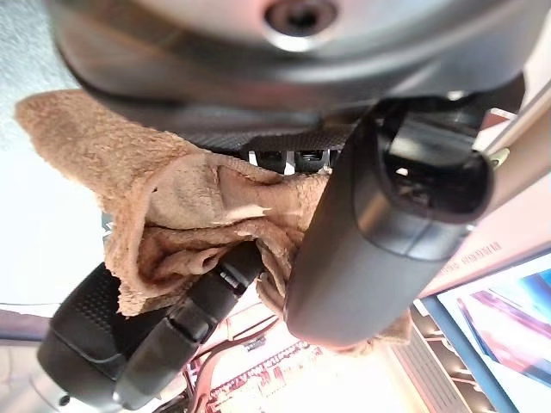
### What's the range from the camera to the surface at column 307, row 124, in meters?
Approximately 0.064 meters.

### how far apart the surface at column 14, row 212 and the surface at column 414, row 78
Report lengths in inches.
Approximately 17.2 inches.

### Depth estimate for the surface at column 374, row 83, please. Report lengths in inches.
Approximately 1.9 inches.

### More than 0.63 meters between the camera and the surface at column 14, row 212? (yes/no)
No.

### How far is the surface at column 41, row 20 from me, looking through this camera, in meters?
Approximately 0.179 meters.

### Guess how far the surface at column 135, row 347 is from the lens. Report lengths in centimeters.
Approximately 16.5 centimeters.

